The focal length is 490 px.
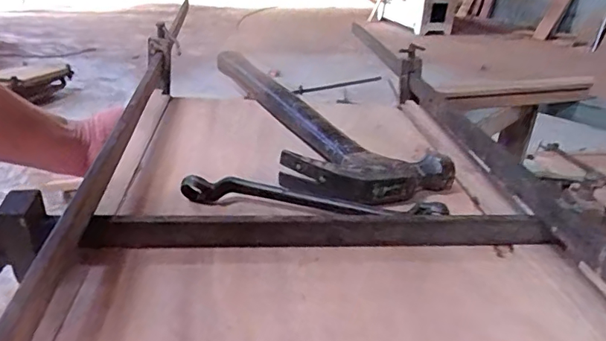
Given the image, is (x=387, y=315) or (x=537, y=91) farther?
(x=537, y=91)

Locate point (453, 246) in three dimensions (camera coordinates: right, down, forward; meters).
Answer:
(0.104, 0.052, 0.341)

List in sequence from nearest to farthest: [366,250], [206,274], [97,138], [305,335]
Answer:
[305,335], [206,274], [366,250], [97,138]

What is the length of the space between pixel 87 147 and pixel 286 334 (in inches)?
14.57

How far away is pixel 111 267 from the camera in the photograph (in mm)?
300

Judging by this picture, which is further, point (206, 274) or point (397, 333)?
point (206, 274)

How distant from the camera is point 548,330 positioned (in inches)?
10.67

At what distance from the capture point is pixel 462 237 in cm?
34.0

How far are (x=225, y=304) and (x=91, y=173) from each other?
123 mm

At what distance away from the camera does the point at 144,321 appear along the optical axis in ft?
0.860

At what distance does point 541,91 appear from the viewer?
0.743m

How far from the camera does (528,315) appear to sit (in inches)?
11.13

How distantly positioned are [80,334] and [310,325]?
0.387ft

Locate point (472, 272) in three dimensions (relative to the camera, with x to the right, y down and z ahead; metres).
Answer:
(0.109, 0.066, 0.318)

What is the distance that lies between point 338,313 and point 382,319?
0.025 metres

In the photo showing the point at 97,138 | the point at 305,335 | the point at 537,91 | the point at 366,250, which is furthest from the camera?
the point at 537,91

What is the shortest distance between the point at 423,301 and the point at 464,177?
179mm

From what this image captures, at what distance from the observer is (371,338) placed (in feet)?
0.852

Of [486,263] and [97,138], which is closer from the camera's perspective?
[486,263]

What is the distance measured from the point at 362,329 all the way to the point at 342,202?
0.368ft

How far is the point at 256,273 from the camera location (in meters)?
0.306

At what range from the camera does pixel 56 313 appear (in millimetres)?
260

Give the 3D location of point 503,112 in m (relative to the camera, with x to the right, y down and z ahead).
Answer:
(0.298, -0.086, 0.734)
